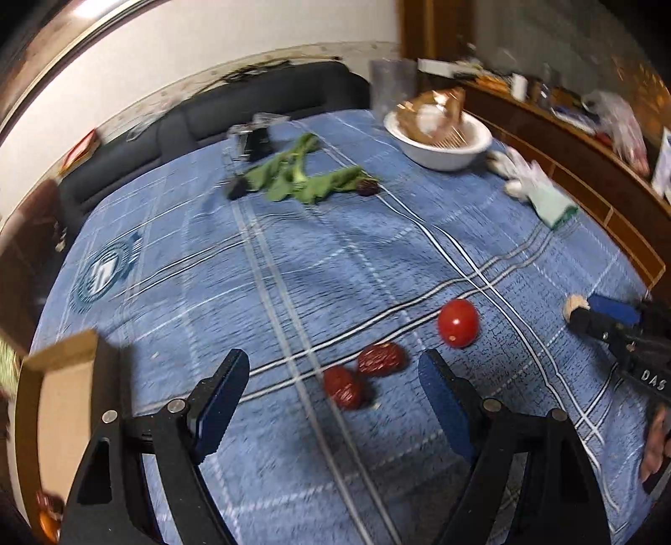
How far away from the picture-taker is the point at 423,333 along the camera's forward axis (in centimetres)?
16.7

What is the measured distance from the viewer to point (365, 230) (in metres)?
0.234

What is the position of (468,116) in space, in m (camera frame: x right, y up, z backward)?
(0.205, 0.254, -0.294)

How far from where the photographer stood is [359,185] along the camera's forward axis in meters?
0.274

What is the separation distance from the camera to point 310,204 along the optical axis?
0.273 metres

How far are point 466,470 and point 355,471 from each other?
0.067 metres

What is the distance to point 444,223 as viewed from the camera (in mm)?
235

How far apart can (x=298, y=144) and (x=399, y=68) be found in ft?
0.729

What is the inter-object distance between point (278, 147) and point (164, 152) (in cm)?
94.9

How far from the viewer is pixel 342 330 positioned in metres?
0.175

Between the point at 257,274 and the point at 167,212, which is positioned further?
the point at 167,212

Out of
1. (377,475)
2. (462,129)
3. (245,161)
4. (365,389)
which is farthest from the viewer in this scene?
(245,161)

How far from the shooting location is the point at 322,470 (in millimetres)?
119

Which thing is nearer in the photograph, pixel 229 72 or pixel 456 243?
pixel 456 243

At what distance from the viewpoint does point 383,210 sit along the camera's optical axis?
254 millimetres

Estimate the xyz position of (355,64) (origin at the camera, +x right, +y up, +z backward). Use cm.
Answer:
(11.6, 120.1, -104.4)

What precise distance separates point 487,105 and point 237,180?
787mm

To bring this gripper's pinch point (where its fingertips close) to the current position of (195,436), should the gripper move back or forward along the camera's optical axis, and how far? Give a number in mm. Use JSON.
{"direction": "back", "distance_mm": 69}

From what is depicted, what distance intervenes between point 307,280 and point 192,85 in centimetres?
142.9

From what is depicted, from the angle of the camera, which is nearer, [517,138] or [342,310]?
[342,310]

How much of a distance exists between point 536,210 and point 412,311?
0.746 feet

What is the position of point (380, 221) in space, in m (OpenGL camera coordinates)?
(0.045, 0.059, -0.242)

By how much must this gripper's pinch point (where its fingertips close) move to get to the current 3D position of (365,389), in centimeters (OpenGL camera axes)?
(2.0, -3.2, -1.8)

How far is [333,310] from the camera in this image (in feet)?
0.602

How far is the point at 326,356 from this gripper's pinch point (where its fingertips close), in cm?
3.8

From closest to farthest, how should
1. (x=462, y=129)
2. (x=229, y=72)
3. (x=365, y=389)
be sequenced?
(x=365, y=389)
(x=462, y=129)
(x=229, y=72)

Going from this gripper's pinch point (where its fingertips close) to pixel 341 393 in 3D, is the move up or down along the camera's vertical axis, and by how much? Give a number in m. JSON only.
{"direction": "down", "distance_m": 0.027}
